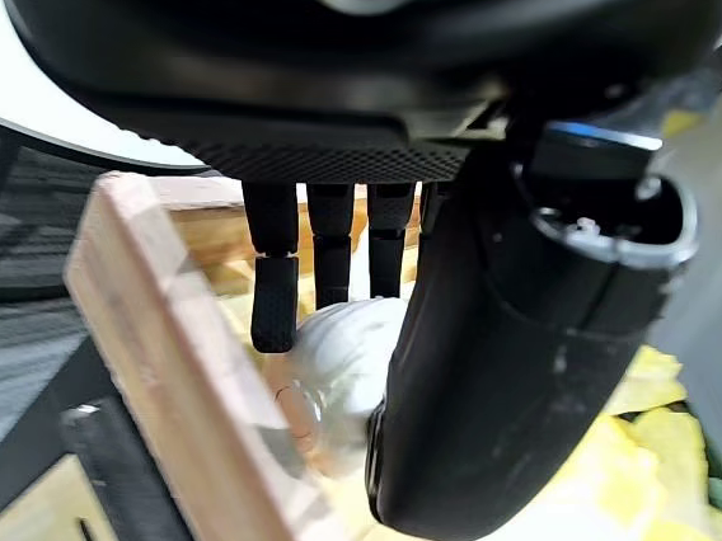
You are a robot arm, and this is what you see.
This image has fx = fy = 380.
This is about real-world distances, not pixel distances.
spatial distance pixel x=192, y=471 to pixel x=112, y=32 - 11.8cm
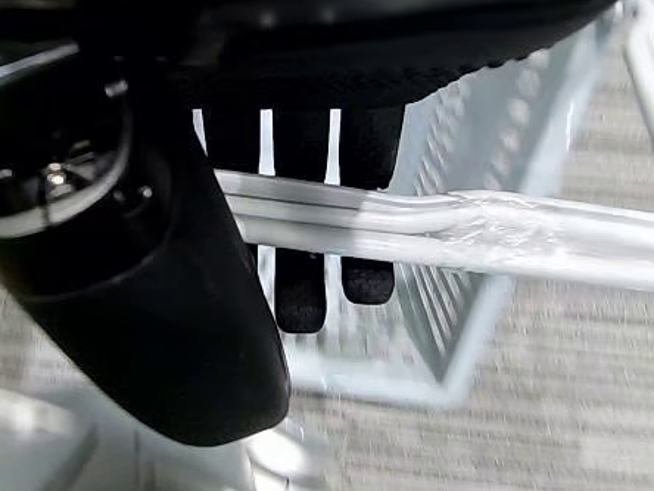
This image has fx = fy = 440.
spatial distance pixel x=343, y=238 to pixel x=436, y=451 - 57.0cm
